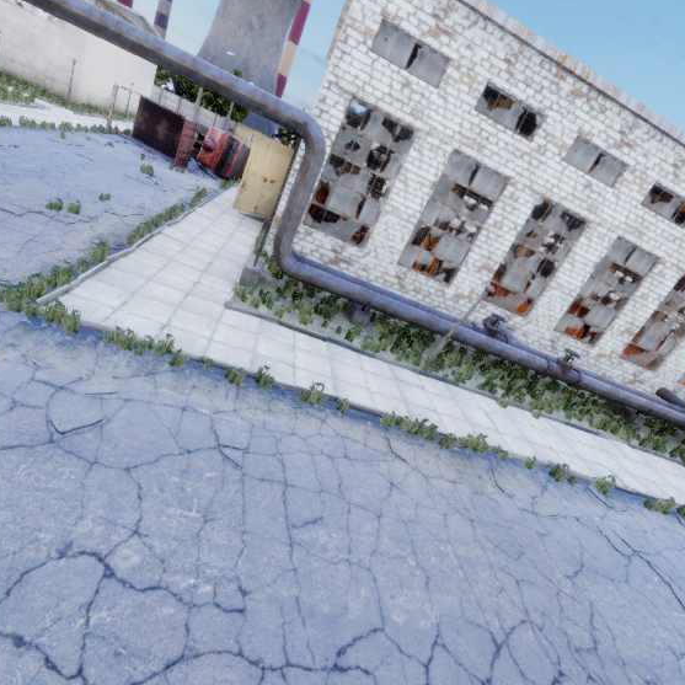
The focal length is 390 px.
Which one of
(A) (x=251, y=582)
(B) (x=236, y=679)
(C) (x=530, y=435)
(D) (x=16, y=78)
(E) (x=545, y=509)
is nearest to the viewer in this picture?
(B) (x=236, y=679)

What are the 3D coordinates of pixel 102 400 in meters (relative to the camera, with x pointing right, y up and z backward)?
(-3.66, -0.87, -6.01)

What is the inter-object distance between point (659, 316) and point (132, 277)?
50.2 meters

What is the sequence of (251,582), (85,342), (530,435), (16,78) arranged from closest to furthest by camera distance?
1. (251,582)
2. (85,342)
3. (530,435)
4. (16,78)

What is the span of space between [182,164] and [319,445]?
2644 cm

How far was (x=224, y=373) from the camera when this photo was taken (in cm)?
773

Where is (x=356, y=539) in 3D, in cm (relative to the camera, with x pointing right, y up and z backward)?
(19, -283, -577)

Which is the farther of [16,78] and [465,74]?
[16,78]

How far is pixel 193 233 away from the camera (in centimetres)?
1517

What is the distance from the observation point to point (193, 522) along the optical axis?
195 inches

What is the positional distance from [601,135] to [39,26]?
38340mm

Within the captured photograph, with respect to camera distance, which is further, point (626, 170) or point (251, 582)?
point (626, 170)

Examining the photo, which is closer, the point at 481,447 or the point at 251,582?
the point at 251,582

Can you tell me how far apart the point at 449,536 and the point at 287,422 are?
11.1 feet

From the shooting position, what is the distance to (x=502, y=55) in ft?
46.9

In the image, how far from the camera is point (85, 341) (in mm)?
7009

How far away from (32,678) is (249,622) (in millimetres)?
1828

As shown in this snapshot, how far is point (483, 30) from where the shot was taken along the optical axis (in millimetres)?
13883

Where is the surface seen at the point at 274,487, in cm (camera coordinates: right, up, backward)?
(-102, -217, -596)

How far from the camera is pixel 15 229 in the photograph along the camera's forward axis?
9463 millimetres

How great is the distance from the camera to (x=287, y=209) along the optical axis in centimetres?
1181

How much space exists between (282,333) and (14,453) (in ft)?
21.5

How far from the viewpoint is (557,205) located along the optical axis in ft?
56.5
